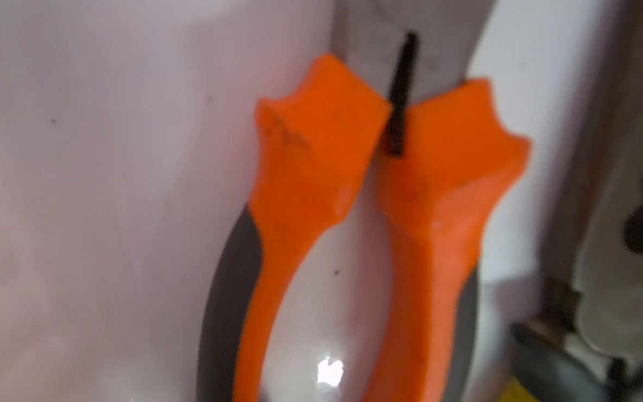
Prompt: Checking: how far is the spot at (241, 93) from my camera right now? Reply in plain English.
Response: The range from the camera to the spot at (241, 93) is 6.5 cm.

Prompt: the spot at (142, 259) or the spot at (345, 372) nearer to camera
Reply in plain English.
Response: Comparing how far the spot at (142, 259) and the spot at (345, 372) are from the camera, the nearer is the spot at (142, 259).

Prompt: So how far is the spot at (241, 93) from the spot at (142, 259)? Reply in plain English.
Response: Measured in 3D, the distance from the spot at (241, 93) to the spot at (142, 259) is 3.9 cm.

Prompt: Who's closer to the camera, the spot at (514, 4) or the spot at (597, 367)? Reply in plain English.
Response: Between the spot at (514, 4) and the spot at (597, 367), the one that comes first in depth is the spot at (514, 4).

Prompt: what depth is the spot at (541, 30) at
Reply in plain English.
Response: The z-distance from the camera to the spot at (541, 30) is 7.4 cm.

Prompt: How much distance separates the camera from the spot at (633, 95)? Reply in plain English.
Response: The estimated depth of the spot at (633, 95) from the camera is 7.8 cm.

